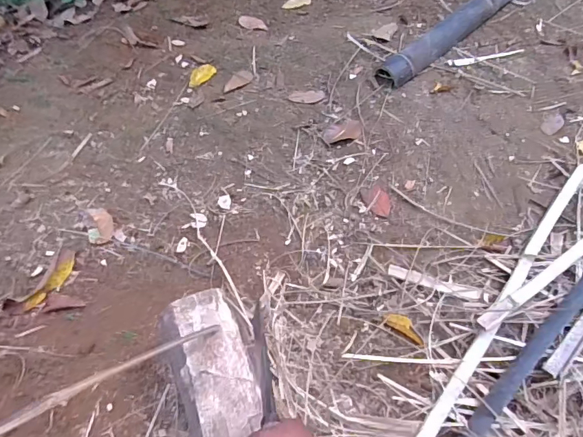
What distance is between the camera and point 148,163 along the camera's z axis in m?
1.191

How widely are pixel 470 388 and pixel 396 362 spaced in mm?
135

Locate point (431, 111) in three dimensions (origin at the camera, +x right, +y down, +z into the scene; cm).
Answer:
(40.2, -30.5, 123.5)

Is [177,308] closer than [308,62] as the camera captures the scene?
Yes

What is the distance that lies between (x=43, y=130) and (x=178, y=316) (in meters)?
0.822

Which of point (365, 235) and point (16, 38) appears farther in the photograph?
point (16, 38)

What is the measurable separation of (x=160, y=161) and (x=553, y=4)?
4.910ft

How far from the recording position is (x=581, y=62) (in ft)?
4.292

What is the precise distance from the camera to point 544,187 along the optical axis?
1026 millimetres

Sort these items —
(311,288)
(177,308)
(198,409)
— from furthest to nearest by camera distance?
(311,288), (177,308), (198,409)

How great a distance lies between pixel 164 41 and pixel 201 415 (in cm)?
123.5

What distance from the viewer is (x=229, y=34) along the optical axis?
1532mm

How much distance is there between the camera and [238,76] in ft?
4.535

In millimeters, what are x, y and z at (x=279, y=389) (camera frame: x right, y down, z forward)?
(-16, 289, 798)

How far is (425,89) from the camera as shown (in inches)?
50.78

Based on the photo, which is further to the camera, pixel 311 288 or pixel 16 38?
pixel 16 38

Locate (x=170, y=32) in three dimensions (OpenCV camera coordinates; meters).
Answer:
(-0.405, -0.637, 1.546)

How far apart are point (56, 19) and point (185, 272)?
1312 millimetres

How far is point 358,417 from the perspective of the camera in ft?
2.565

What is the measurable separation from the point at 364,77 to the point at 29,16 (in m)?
1.294

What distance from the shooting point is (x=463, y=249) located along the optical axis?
0.948m

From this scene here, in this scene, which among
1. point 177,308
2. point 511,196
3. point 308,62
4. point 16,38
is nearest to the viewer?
point 177,308

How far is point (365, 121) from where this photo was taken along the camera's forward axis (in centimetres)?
120.8
